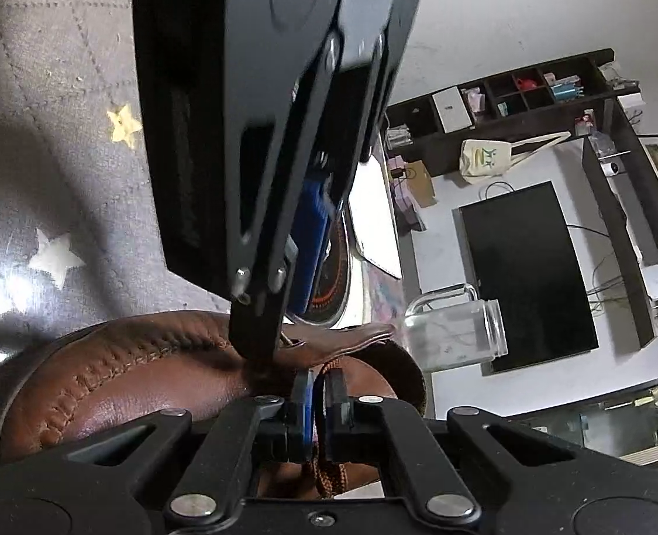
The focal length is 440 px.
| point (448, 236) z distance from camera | 8.5 feet |
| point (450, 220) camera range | 8.6 feet |
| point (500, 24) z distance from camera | 6.9 feet |
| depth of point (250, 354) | 0.5 feet |
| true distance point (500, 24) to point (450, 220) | 4.1 feet |
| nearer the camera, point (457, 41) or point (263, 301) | point (263, 301) |
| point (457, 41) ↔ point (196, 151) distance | 8.6 feet |
